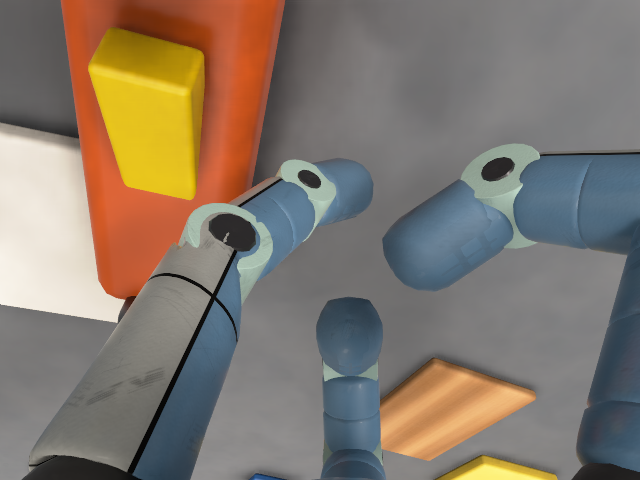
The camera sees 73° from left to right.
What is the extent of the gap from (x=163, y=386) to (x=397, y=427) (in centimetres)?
32.3

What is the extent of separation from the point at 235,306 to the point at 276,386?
26.6 cm

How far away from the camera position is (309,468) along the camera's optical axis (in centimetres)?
42.5

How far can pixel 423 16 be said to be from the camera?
15.1cm

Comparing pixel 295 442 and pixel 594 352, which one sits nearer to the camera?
pixel 594 352

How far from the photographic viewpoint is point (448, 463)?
0.406 metres

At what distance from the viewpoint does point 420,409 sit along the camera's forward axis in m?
0.322

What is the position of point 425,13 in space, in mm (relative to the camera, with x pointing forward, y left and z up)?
(150, -37, 78)

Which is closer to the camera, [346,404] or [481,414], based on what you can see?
[346,404]

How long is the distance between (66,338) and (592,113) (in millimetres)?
323

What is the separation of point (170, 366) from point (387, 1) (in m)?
0.139

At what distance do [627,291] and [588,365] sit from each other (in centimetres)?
27.8

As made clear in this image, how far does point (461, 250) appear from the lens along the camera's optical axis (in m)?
0.088

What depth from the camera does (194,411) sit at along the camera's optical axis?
0.060 meters

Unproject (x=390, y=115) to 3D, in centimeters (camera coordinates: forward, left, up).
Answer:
(17.6, -2.9, 5.0)

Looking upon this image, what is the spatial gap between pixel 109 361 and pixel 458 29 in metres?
0.152

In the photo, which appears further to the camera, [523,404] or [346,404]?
[523,404]

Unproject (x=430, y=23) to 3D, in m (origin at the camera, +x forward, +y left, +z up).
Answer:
(0.152, -0.039, 0.076)

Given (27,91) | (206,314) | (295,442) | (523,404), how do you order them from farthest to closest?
(295,442) > (523,404) > (27,91) > (206,314)

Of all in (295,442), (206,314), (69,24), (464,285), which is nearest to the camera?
(206,314)

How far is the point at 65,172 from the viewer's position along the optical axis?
18.6 centimetres

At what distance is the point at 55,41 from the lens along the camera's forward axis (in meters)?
0.160

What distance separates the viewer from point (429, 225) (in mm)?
89
